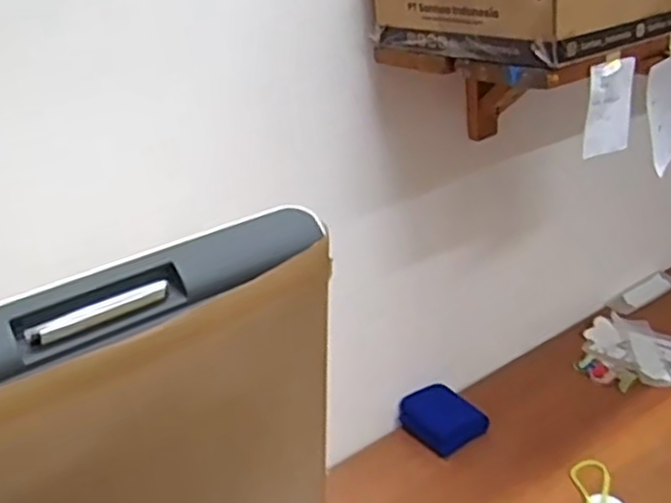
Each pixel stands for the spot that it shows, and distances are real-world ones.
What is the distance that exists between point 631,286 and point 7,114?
4.052 feet

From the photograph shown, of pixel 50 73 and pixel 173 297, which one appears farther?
pixel 50 73

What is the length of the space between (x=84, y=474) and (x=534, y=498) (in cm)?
66.6

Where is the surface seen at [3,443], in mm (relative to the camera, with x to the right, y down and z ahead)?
(-258, 148, 591)

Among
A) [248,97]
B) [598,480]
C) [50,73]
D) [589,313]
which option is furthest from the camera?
[589,313]

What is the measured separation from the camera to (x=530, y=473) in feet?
3.641

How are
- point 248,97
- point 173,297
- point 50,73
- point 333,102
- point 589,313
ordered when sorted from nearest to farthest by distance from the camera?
point 173,297 → point 50,73 → point 248,97 → point 333,102 → point 589,313

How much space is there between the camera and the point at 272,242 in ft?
2.148

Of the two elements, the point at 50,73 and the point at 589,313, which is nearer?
the point at 50,73

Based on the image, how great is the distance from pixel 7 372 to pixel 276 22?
0.478 metres

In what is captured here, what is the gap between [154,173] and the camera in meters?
0.797

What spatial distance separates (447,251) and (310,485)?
63.6cm

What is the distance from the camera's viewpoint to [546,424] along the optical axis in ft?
4.084

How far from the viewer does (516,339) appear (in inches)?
53.93

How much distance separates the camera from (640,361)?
4.336 feet

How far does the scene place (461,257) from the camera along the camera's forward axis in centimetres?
137.5

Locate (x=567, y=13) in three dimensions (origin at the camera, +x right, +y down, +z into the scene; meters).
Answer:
(0.227, -0.232, 0.681)

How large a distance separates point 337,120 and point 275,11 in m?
0.181

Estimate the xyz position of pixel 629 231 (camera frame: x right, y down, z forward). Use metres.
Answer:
(0.628, -0.045, 1.521)

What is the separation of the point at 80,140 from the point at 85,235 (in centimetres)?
10.1

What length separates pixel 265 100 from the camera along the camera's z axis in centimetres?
85.0

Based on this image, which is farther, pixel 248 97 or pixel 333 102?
pixel 333 102

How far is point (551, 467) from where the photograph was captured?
112.0cm
